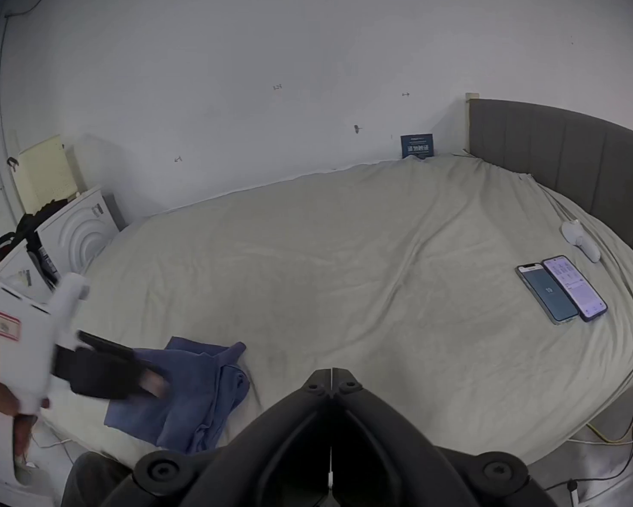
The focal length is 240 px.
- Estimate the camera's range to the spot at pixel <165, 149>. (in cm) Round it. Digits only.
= 116
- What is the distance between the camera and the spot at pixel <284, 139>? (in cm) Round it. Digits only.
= 115
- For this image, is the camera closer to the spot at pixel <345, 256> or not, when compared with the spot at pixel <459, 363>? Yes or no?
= No
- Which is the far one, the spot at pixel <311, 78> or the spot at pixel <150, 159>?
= spot at pixel <150, 159>
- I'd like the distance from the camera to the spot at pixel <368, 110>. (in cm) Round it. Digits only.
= 105
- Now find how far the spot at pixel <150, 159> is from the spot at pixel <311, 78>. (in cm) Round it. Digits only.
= 102
